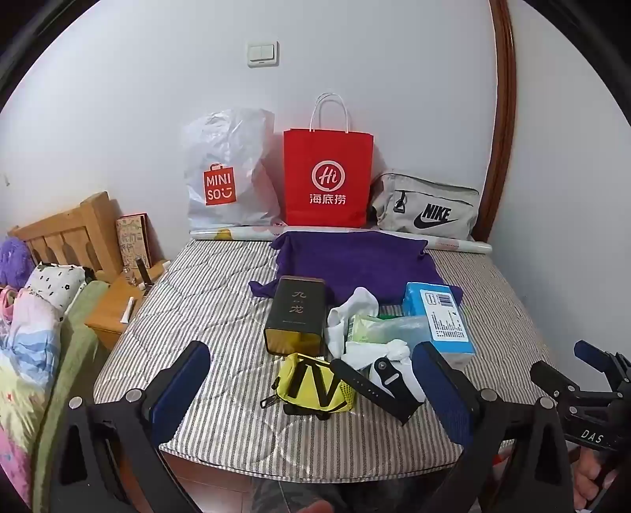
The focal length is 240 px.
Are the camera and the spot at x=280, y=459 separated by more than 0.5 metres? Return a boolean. False
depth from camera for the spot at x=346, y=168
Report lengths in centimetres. Its depth is about 57.4 centimetres.
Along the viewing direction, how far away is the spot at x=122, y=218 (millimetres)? Somewhere near 714 millimetres.
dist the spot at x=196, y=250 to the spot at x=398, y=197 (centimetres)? roughly 56.0 centimetres
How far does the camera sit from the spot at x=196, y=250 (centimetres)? About 58.1 centimetres from the camera.
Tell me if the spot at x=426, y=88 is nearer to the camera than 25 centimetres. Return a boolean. False
